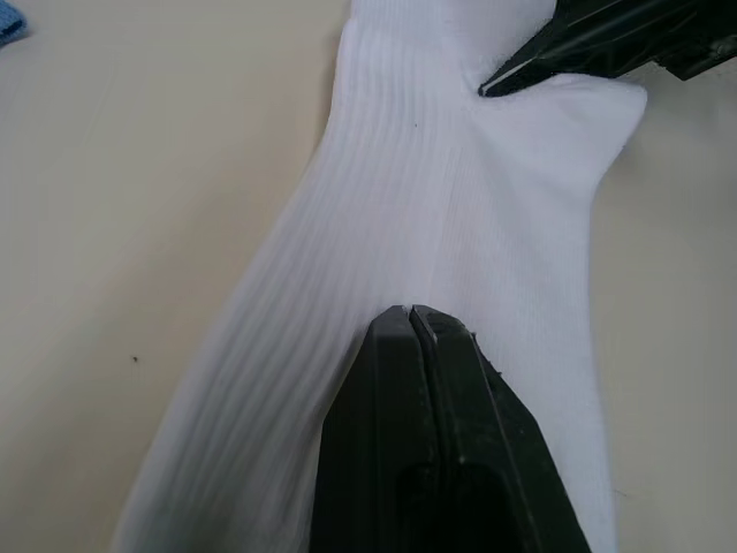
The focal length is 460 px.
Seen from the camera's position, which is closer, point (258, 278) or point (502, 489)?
point (502, 489)

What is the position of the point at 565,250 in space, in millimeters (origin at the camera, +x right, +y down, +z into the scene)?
(52, -6, 119)

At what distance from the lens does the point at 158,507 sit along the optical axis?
0.219 feet

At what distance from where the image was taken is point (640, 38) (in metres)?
0.14

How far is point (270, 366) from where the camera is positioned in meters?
0.08

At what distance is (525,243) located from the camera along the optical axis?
0.12 metres

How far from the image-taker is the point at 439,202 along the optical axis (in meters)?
0.11

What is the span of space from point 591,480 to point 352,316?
0.196 feet

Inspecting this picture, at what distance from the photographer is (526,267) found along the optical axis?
11.2 cm

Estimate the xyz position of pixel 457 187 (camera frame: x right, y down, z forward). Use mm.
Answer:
(23, -23, 118)

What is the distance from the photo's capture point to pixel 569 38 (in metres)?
0.14

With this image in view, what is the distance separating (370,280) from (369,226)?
14 mm

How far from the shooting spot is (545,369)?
0.10m

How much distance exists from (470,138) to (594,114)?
4.6 cm

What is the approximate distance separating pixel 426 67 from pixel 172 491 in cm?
12.4

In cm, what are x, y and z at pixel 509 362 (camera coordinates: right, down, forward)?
(3.0, 1.9, 9.8)

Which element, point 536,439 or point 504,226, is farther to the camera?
point 504,226

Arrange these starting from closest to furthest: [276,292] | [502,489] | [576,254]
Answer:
[502,489] < [276,292] < [576,254]

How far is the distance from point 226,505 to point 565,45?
150mm

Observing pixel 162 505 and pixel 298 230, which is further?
pixel 298 230

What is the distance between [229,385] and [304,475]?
0.02 meters

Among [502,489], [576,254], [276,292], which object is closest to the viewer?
[502,489]

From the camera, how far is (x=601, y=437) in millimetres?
99
